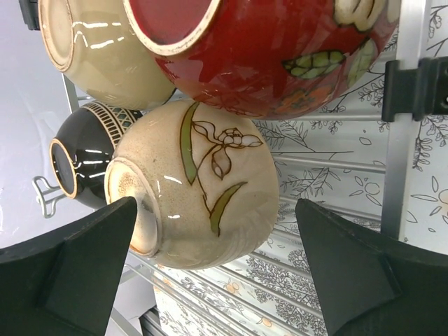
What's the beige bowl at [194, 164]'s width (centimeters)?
Probably around 8.1 centimeters.
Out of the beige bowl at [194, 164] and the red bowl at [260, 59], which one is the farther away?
The beige bowl is further away.
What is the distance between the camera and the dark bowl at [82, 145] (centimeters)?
About 21.4 centimeters.
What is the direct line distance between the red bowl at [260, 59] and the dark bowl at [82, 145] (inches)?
~6.9 inches
